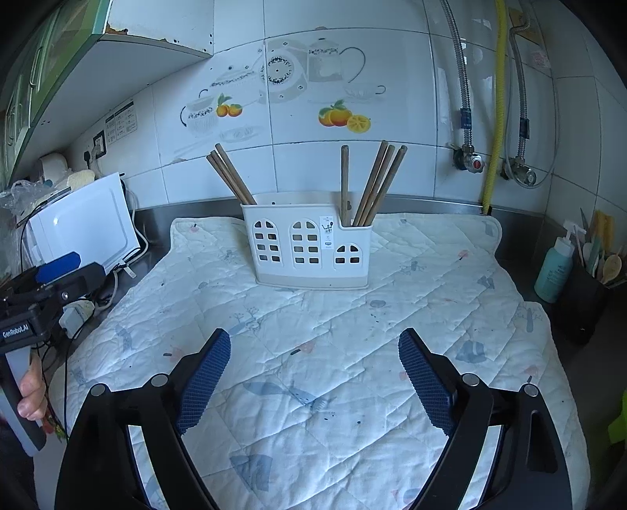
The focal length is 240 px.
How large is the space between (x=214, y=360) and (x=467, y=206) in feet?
1.642

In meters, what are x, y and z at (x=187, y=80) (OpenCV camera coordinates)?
(-0.296, -0.438, 0.382)

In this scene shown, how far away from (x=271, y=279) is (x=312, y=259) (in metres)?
0.085

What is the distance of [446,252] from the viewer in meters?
0.446

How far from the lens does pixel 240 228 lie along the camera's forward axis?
1.714ft

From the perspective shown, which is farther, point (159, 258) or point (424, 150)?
point (159, 258)

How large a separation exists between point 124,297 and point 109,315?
0.060 meters

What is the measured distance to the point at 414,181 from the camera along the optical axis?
435 mm

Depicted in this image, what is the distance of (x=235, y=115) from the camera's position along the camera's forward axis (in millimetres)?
424

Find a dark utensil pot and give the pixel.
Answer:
[588,306]

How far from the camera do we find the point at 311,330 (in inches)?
12.36

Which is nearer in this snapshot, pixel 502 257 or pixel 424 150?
pixel 424 150

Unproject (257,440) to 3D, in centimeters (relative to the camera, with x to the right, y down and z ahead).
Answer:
(-5.4, 16.8, 18.5)

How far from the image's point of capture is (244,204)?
34.4 centimetres

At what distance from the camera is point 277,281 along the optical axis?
0.402 m

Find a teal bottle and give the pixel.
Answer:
(557, 267)

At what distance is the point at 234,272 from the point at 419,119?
1.534ft

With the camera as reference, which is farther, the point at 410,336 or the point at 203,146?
the point at 203,146

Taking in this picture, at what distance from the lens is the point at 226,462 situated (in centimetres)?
16.1
